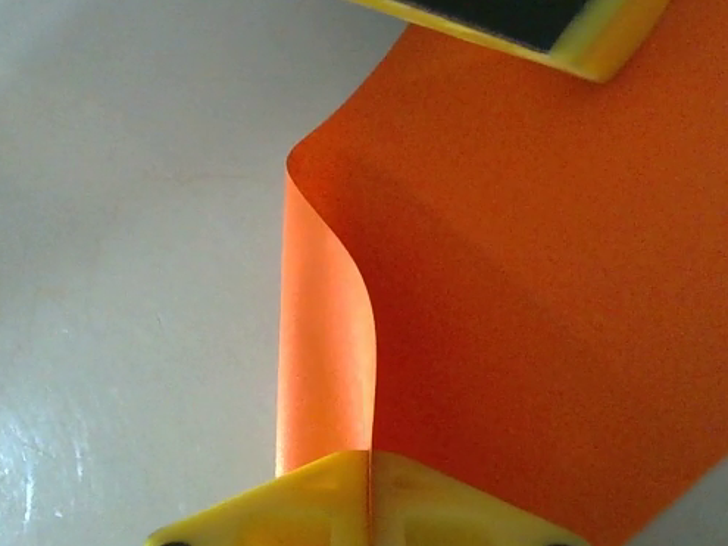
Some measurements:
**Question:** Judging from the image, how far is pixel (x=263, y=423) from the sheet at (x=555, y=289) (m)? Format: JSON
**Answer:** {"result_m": 0.070}

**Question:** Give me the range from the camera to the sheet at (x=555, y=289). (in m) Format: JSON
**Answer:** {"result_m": 0.104}

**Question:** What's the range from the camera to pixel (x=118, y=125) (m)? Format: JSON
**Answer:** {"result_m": 0.169}

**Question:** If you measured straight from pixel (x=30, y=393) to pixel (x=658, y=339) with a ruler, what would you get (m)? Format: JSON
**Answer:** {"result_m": 0.169}

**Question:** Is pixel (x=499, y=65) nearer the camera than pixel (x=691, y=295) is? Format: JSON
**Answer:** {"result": false}

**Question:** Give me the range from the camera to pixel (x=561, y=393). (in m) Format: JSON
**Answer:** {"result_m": 0.101}

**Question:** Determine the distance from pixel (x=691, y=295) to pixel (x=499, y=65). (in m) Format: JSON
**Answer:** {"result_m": 0.057}

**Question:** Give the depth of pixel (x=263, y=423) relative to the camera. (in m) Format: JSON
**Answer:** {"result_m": 0.131}

